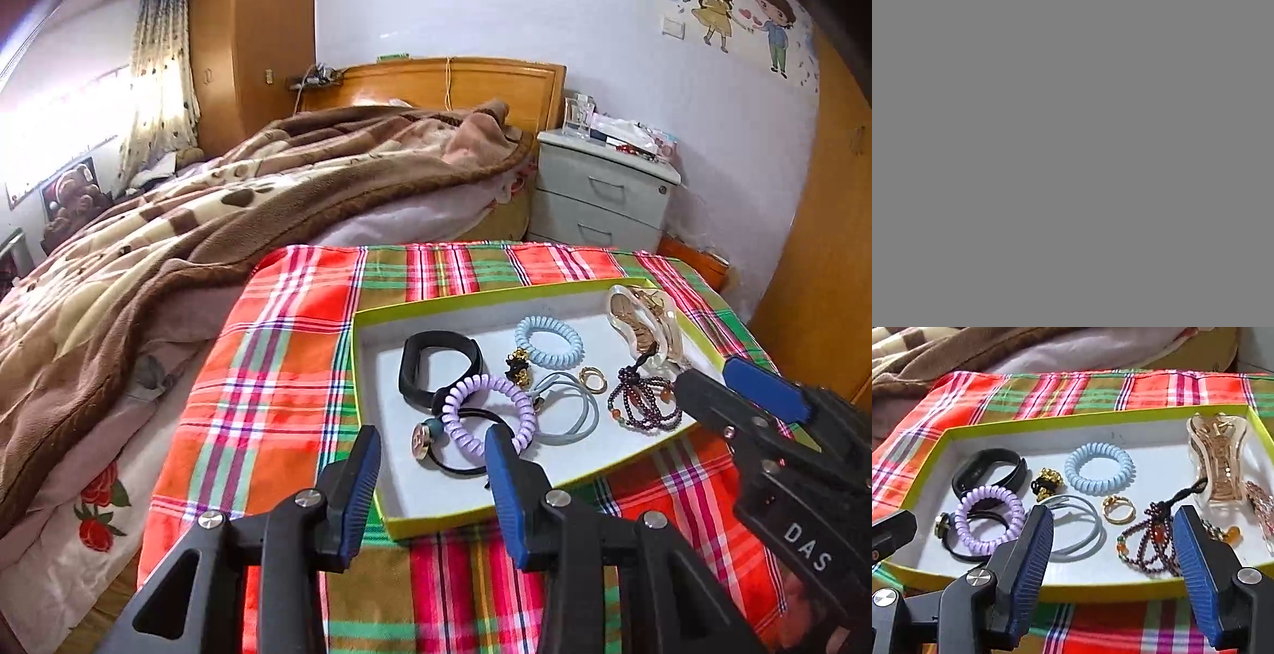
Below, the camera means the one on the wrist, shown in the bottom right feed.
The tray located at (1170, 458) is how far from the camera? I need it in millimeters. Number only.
257
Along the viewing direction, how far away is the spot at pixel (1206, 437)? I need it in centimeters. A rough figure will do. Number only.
20
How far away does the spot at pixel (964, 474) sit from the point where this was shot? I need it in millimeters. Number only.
261
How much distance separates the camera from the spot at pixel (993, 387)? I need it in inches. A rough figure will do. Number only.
15
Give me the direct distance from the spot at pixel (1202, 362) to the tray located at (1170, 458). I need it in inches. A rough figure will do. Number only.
25
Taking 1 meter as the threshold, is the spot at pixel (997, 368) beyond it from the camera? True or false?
False
